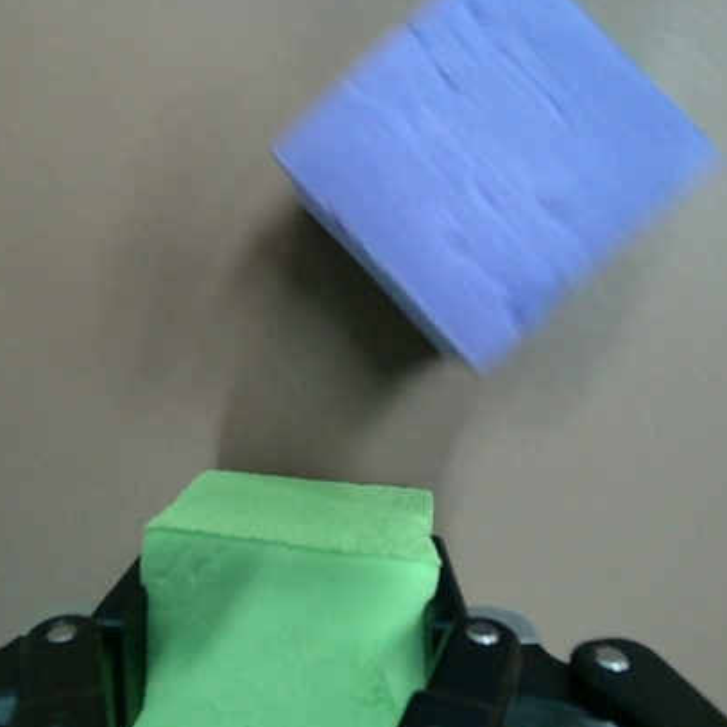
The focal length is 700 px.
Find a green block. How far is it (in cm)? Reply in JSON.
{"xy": [289, 584], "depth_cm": 12.8}
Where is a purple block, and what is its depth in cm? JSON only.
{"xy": [487, 154], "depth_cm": 13.1}
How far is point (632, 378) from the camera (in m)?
0.188
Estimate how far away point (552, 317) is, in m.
0.189
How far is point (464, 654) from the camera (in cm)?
11.1
